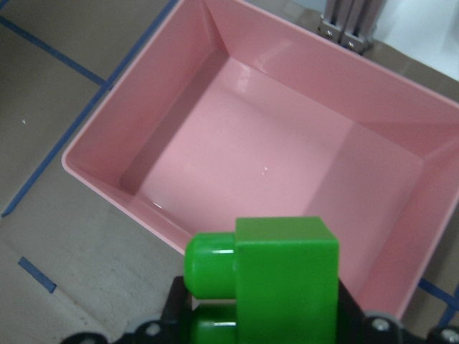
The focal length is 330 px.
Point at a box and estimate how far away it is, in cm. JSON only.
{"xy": [266, 164], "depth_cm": 40.3}
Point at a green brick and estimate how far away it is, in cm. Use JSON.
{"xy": [276, 283], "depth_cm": 12.9}
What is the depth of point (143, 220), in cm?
30.6
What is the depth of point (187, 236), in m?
0.374
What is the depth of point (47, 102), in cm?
46.3
